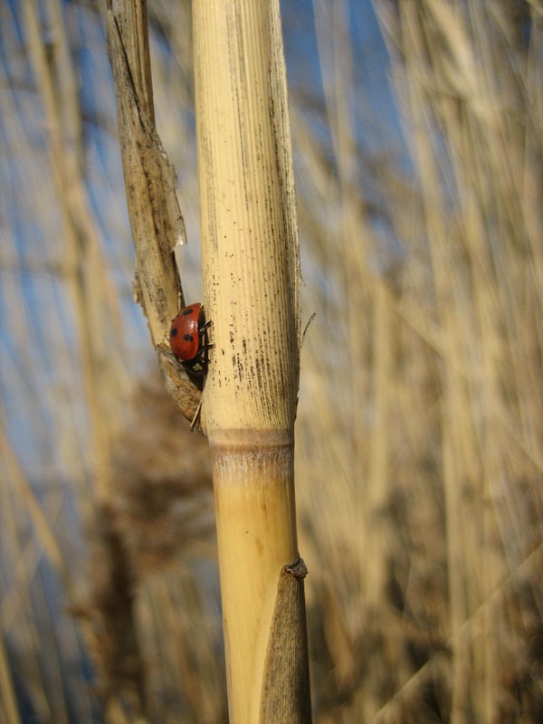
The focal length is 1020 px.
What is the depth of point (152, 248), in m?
0.116
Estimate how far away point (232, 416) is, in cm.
10.6
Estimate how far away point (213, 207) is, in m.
0.106
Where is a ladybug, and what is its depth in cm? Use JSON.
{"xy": [190, 337], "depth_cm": 11.1}
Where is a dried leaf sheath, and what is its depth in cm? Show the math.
Location: (147, 199)
Edge pixels: (109, 9), (164, 340)
Apparent size = √((164 − 109)² + (340 − 9)²) = 336 px
Actual size ≈ 3.8 cm
Distance = focal length × actual size / apparent size = 1020 × 3.8 / 336 = 11.5 cm
